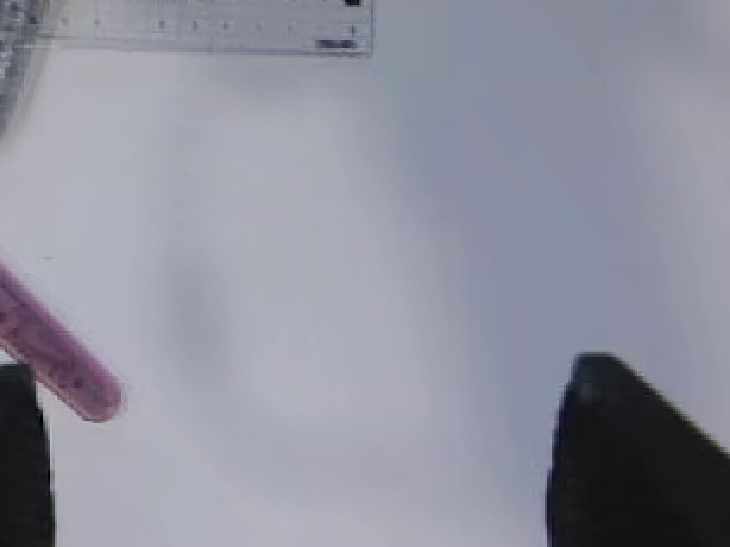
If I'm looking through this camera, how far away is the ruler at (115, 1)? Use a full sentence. Seen from the camera, the ruler at (115, 1) lies at a depth of 0.353 m.
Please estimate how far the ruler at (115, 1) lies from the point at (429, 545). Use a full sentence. distance from the ruler at (115, 1) to the point at (429, 545) is roughly 0.195 m
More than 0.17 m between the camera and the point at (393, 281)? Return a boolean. true
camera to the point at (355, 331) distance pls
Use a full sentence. From the lens, the point at (355, 331) is about 0.371 m away.
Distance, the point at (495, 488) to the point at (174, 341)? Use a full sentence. Measured in 3D, the distance from the point at (495, 488) to the point at (174, 341) is 0.110 m.
